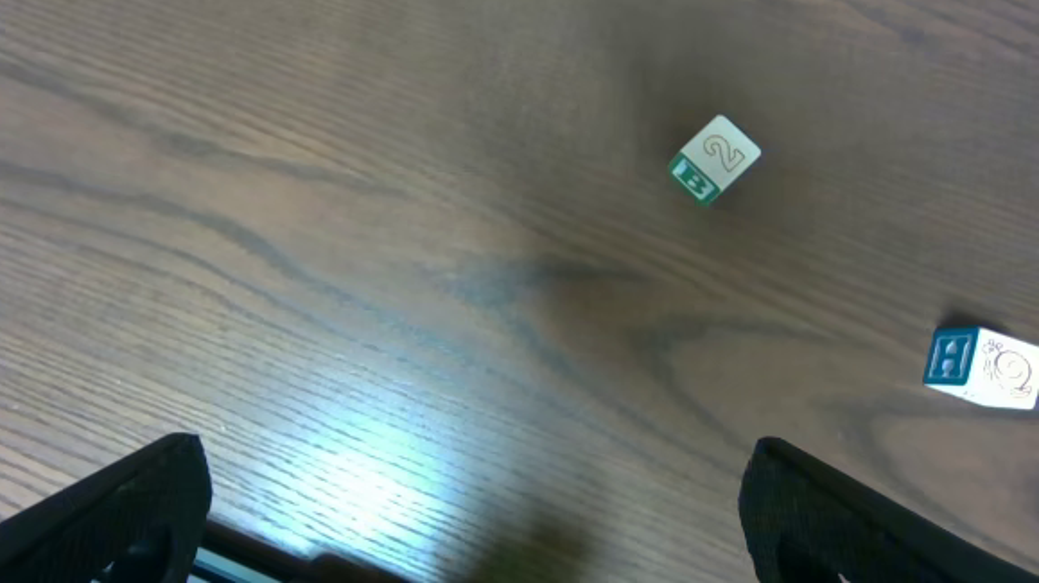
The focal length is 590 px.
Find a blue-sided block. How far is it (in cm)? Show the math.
Location: (978, 368)
Edge pixels: (976, 404), (996, 331)
Apparent size = sqrt((996 - 976)^2 + (404 - 331)^2) = 76 px
Real size ≈ 3.5 cm
Distance from the camera = focal length * real size / apparent size = 590 * 3.5 / 76 = 27.2 cm
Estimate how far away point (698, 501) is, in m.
0.295
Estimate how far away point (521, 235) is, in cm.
32.5
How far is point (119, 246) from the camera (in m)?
0.338
